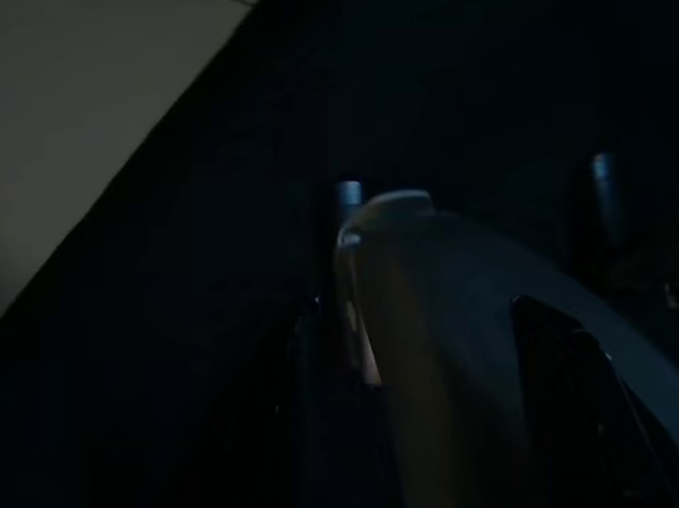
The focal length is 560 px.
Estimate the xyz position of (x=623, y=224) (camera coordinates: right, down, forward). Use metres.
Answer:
(0.317, -0.033, 0.604)

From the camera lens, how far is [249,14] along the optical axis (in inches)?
26.20

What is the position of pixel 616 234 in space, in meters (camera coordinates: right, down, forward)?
(0.304, -0.021, 0.594)

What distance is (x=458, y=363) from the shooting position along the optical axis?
0.414 ft

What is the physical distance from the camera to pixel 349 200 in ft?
2.144

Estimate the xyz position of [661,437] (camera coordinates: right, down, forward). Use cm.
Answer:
(4.3, 2.4, 7.1)

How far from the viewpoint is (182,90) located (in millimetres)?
680

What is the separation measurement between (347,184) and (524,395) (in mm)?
566

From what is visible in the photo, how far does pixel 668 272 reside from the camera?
1.415 feet

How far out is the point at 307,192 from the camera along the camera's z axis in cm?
66.2

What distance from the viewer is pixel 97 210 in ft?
2.294

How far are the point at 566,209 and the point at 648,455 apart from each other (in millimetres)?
629

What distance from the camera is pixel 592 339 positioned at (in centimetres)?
9.0

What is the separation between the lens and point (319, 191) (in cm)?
66.1
